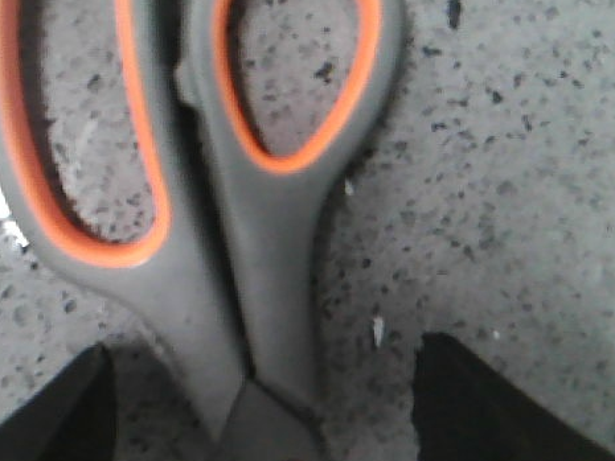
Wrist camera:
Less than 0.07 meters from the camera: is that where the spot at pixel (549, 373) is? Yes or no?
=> No.
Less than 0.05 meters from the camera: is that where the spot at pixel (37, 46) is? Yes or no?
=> No.
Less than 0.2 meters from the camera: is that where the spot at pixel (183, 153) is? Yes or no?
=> Yes.
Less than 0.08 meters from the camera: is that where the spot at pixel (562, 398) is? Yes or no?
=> No.
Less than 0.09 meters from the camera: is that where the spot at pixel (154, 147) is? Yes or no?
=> No.
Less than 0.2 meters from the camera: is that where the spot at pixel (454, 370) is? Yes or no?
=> Yes.
